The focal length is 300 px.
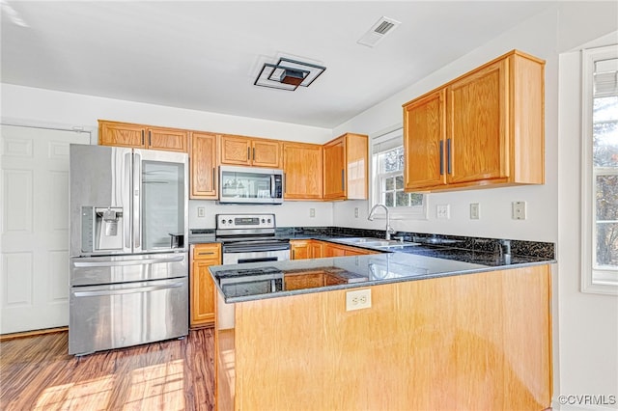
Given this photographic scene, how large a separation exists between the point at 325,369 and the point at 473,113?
1703mm

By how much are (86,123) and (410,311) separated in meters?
3.62

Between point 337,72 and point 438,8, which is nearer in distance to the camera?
point 438,8

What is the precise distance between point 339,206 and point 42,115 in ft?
11.6

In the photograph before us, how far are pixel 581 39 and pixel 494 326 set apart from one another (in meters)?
1.67

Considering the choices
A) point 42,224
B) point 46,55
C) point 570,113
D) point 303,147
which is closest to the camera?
point 570,113

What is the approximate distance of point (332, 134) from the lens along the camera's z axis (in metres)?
4.56

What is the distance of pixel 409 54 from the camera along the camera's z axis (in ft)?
7.87

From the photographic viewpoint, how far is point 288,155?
13.1 ft

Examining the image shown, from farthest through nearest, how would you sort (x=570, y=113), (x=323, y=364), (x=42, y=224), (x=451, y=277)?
1. (x=42, y=224)
2. (x=570, y=113)
3. (x=451, y=277)
4. (x=323, y=364)

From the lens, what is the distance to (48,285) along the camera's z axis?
3.08m

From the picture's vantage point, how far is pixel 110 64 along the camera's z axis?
2.54 metres

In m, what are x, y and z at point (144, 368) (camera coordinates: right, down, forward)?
(-1.29, 1.27, 2.38)

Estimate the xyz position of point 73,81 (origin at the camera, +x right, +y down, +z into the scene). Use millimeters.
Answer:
(-2226, -1175, 2881)

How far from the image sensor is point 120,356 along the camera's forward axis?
8.48 feet

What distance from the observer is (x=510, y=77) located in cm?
170

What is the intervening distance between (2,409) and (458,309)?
2.71 meters

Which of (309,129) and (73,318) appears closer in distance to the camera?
(73,318)

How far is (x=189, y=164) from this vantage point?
135 inches

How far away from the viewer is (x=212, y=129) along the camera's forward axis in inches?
150

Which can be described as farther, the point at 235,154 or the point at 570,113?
the point at 235,154

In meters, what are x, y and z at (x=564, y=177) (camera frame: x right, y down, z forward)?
(1.48, -0.16, 1.76)

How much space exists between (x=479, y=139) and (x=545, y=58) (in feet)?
2.06
